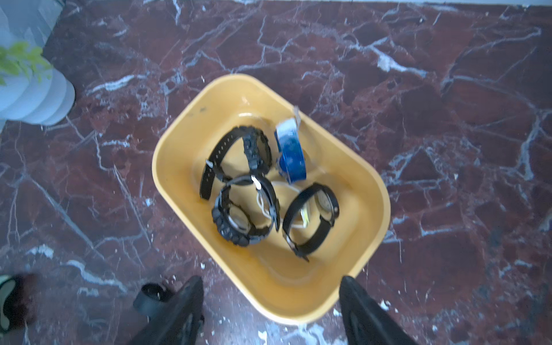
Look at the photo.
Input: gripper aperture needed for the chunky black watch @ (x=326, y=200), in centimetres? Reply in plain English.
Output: Approximately 5.5 centimeters.
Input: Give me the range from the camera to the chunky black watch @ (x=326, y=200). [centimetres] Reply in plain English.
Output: Estimated at 21.8 centimeters.
